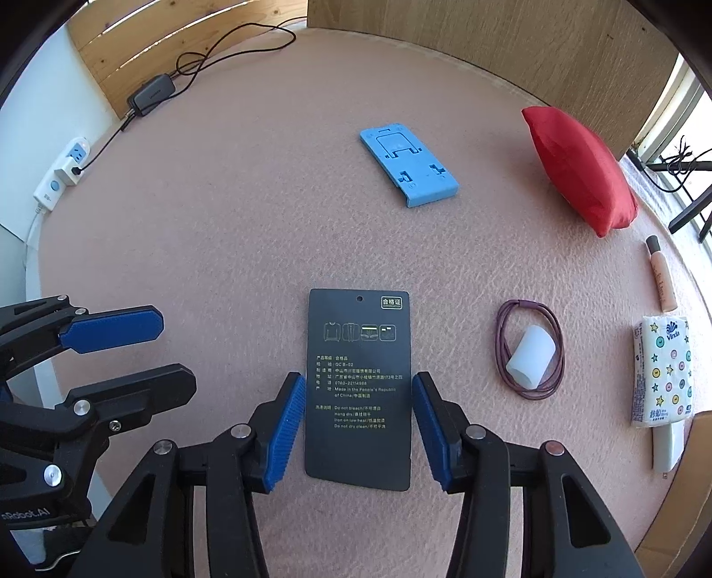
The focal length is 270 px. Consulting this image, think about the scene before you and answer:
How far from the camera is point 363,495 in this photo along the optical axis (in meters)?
0.107

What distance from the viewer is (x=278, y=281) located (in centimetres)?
14.0

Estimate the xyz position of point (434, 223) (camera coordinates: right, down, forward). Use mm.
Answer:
(44, -49, 148)

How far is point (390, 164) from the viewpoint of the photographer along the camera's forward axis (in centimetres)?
15.4

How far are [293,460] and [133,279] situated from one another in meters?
0.161

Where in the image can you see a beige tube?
[661,276]

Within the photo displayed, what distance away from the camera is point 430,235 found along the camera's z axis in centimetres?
14.5

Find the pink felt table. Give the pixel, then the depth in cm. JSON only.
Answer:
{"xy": [223, 249], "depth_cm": 14.7}

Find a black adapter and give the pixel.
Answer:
(149, 94)

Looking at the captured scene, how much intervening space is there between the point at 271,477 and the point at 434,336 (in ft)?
0.314

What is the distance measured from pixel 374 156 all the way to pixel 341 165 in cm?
2.3

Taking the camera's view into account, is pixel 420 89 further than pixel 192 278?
Yes

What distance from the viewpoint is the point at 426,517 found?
10.2cm

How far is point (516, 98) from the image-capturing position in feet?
0.659

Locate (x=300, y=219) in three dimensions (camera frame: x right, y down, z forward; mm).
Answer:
(-33, -51, 151)

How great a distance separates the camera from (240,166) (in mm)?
168

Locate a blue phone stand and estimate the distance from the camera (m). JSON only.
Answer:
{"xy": [407, 167], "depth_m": 0.152}

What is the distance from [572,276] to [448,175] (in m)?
0.104

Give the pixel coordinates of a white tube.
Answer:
(668, 445)

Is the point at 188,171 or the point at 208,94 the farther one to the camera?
the point at 208,94

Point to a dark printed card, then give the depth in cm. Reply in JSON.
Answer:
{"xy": [358, 383], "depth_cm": 12.1}

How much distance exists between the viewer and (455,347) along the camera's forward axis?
127mm

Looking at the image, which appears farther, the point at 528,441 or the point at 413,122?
the point at 413,122
